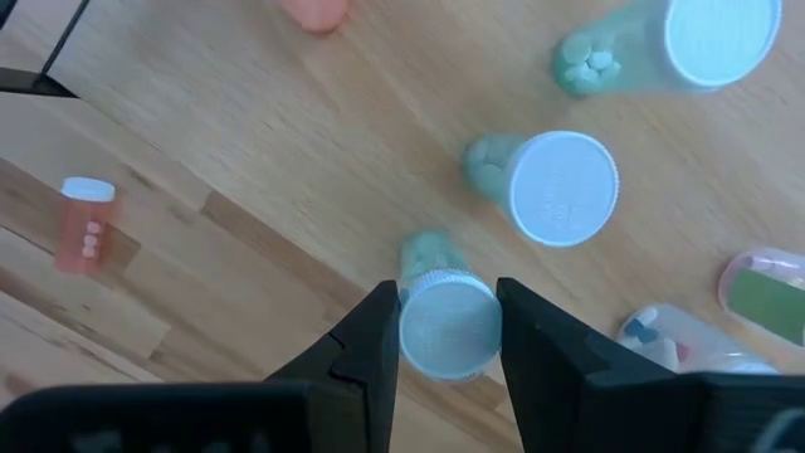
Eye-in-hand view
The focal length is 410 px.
**Question:** Find which of the white cap near <562, 171> and the orange bottle near <88, 193> lies farther from the camera.
**Answer:** The orange bottle

**Question:** check: width of the white cap near <562, 171> < 0.4 inches? (Y/N)
**Answer:** N

**Question:** 0.71 inches wide hole, the orange bottle near <88, 193> pass or not
(Y/N)
**Answer:** N

